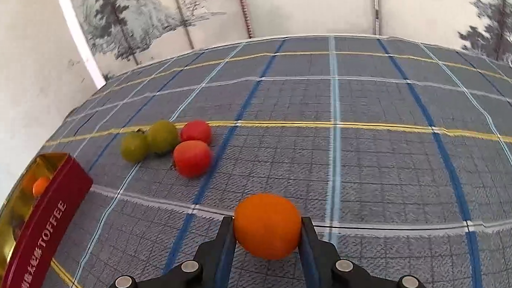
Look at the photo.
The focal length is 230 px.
the orange fruit at (266, 220) physical width	33 mm
range to the orange fruit at (266, 220)	105 mm
